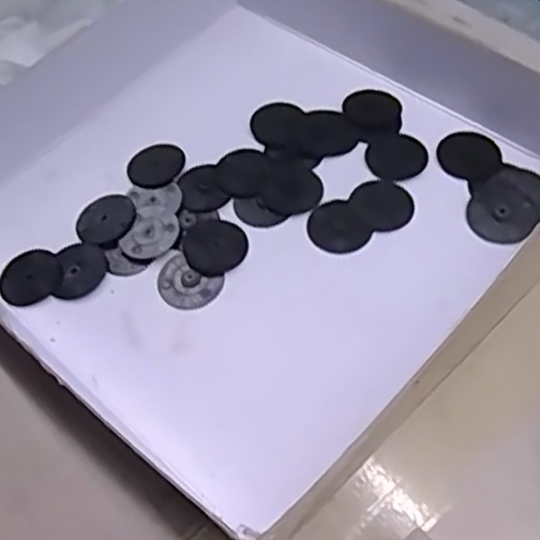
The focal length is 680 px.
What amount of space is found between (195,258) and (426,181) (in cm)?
10.5

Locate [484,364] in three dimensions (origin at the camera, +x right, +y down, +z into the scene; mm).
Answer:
(78, 34, 253)

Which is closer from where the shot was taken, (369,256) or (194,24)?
(369,256)

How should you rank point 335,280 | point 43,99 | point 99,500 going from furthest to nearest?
point 43,99
point 335,280
point 99,500

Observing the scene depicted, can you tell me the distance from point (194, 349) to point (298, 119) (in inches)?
4.81

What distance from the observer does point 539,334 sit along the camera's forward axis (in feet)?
0.843

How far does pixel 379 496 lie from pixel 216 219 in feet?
0.424

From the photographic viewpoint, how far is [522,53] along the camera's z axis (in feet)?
1.075

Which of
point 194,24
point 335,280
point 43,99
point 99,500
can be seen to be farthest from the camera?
point 194,24

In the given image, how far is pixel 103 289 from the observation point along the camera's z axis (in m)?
0.280

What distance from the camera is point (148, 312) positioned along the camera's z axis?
273 mm

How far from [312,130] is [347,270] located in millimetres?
75

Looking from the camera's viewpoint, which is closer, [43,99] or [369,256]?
[369,256]

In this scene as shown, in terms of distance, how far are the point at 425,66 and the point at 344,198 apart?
83 millimetres

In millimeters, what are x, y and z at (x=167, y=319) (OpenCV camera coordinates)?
(-41, 20, 271)

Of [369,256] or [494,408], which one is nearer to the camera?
[494,408]

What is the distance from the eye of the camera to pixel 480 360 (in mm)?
254

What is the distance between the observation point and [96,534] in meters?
0.236

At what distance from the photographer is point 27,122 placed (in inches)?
12.75

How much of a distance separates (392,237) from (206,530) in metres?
0.134

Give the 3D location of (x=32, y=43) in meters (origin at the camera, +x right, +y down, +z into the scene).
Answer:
(-0.122, -0.116, 0.340)

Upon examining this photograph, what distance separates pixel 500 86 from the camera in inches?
11.58

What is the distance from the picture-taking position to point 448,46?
299 mm
